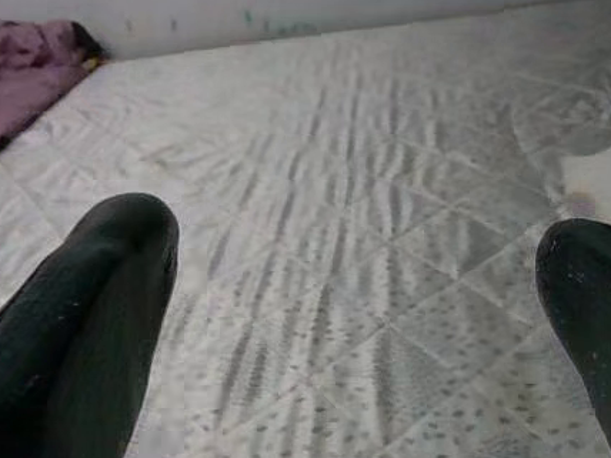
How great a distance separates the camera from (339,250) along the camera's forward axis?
676 millimetres

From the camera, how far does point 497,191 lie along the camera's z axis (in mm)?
711

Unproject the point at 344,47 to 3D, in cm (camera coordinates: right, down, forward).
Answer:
(8.3, -38.8, 121.8)

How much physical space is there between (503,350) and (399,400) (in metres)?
0.11

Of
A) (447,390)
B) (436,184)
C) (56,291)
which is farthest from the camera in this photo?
(436,184)

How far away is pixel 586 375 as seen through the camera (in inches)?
3.44

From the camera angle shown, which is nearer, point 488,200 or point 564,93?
point 488,200

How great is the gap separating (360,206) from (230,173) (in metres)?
0.23

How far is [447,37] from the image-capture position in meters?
1.15

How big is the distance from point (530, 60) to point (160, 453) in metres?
0.86

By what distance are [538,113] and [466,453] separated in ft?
1.87

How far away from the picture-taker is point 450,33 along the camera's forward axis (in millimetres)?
1167

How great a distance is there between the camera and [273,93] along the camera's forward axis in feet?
3.56

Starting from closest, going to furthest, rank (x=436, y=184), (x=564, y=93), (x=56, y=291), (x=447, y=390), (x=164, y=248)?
(x=56, y=291) → (x=164, y=248) → (x=447, y=390) → (x=436, y=184) → (x=564, y=93)

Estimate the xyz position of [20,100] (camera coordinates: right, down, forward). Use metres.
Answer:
(-0.614, -0.277, 1.247)

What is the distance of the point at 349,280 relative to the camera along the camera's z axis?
630mm

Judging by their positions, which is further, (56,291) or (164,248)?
(164,248)

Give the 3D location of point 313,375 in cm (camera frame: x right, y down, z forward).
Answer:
(0.7, 13.5, 53.6)

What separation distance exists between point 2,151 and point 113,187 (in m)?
0.37

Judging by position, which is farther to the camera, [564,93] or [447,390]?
[564,93]

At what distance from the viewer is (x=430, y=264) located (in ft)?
2.06

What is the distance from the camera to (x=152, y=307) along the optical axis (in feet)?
0.31

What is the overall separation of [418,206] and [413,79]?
39.4 cm
